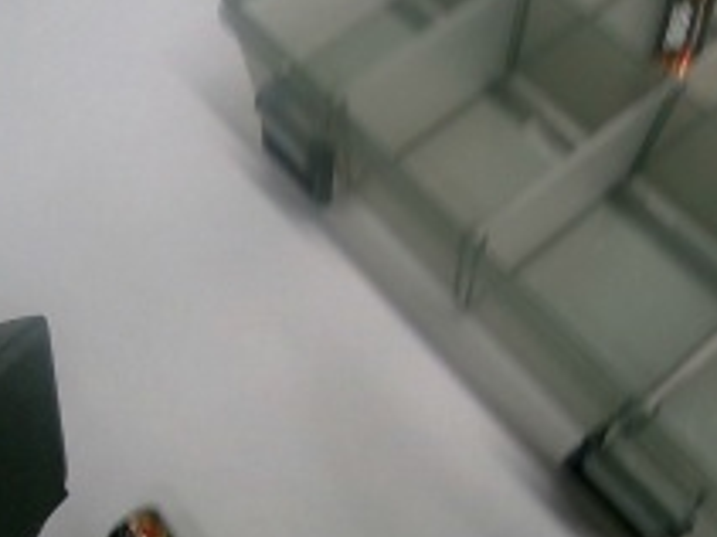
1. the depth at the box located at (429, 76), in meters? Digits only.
0.198
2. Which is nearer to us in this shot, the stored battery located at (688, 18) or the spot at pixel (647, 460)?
spot at pixel (647, 460)
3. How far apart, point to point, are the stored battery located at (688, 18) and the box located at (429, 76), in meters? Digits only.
0.079
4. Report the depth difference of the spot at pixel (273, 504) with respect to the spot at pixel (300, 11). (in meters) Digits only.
-0.041
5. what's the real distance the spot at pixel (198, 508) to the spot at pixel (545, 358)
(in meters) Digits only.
0.092
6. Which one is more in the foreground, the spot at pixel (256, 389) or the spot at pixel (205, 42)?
spot at pixel (256, 389)
